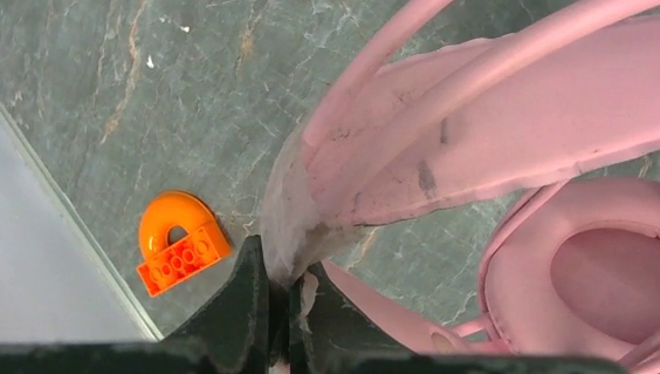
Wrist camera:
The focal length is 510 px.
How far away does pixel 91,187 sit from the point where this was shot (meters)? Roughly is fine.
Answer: about 0.49 meters
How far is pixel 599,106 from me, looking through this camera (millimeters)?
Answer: about 106 millimeters
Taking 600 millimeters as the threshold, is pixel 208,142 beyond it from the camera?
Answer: no
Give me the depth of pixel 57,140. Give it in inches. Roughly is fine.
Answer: about 19 inches
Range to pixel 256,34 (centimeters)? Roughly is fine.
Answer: about 38 centimeters
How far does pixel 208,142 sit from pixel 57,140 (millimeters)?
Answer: about 182 millimeters
